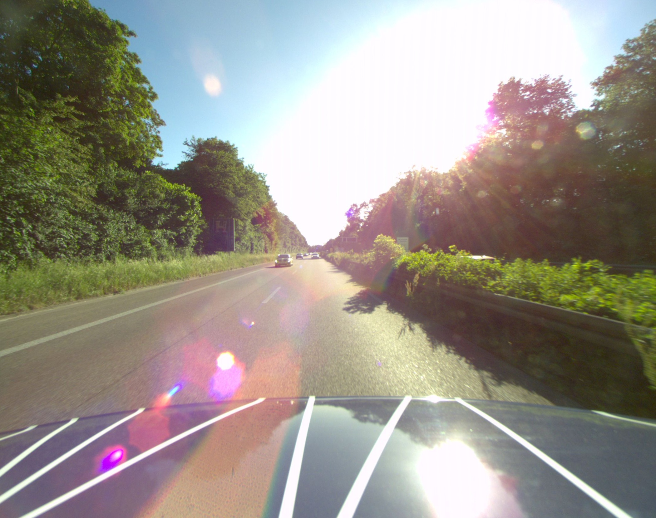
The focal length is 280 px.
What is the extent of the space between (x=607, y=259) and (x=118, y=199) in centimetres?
3165

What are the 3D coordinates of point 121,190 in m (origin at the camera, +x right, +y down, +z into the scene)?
(-13.21, -4.36, 17.32)

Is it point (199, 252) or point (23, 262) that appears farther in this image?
point (199, 252)

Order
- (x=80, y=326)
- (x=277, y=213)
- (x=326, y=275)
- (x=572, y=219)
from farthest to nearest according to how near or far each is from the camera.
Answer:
1. (x=277, y=213)
2. (x=572, y=219)
3. (x=326, y=275)
4. (x=80, y=326)

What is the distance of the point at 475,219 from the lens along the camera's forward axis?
3321 cm

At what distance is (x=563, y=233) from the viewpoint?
80.2 feet

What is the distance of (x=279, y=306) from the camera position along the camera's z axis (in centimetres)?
874

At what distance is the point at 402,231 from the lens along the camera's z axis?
229 ft

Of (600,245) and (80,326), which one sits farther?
(600,245)

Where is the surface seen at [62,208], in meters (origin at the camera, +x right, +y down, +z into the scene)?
(-12.73, -2.41, 12.87)

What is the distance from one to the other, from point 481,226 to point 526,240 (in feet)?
17.7

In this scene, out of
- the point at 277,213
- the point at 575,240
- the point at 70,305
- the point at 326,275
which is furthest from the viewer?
the point at 277,213

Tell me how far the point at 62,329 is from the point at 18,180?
9877 mm

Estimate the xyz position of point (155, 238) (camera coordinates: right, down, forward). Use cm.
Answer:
(-1280, -152, 2018)

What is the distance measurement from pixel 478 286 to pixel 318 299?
17.9 ft

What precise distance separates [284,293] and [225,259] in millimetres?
20230

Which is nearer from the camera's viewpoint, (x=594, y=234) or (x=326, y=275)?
(x=326, y=275)

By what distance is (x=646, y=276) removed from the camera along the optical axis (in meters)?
15.9

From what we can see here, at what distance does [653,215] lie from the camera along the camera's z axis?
61.2 ft

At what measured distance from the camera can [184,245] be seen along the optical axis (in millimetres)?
26753

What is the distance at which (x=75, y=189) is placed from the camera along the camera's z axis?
13.7m

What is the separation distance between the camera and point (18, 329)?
21.2ft

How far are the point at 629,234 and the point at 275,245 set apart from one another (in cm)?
6789
